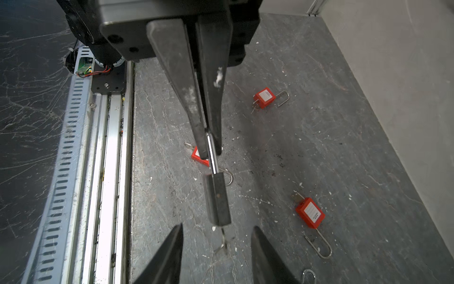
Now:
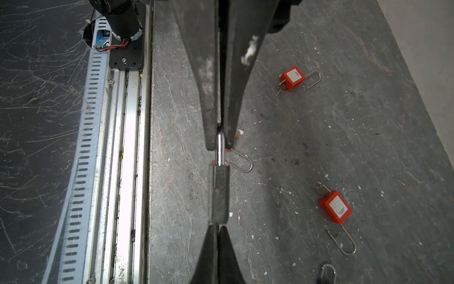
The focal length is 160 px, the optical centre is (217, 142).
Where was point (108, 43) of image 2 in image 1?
[91, 69]
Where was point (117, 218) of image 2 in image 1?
[96, 243]
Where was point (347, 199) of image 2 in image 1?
[321, 204]
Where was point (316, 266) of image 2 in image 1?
[297, 273]
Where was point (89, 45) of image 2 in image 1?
[71, 72]
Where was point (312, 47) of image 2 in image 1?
[281, 71]
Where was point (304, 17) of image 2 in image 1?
[272, 46]
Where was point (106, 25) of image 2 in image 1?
[89, 53]
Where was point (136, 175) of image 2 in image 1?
[117, 196]
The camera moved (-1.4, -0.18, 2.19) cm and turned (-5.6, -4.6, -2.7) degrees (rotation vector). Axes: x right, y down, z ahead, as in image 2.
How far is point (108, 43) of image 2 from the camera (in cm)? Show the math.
In image 1: (91, 69)
Lens distortion: small, but non-square pixels can throw off triangulation
Depth: about 37.4 cm
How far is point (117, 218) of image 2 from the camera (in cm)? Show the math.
In image 1: (96, 243)
Lens distortion: small, but non-square pixels can throw off triangulation
Depth: about 29.5 cm
